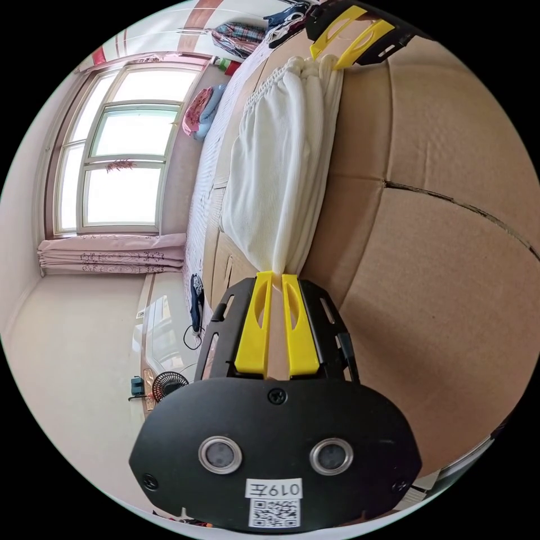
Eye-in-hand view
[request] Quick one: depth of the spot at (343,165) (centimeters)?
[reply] It's roughly 17 centimeters from the lens.
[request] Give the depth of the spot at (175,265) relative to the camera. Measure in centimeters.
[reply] The camera is 268 centimeters from the spot at (175,265).
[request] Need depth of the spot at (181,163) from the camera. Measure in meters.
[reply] Estimated at 2.16 meters.
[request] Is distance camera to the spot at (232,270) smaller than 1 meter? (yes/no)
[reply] Yes
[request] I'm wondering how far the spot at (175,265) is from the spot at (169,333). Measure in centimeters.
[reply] The distance is about 163 centimeters.
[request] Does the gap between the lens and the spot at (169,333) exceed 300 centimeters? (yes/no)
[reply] No
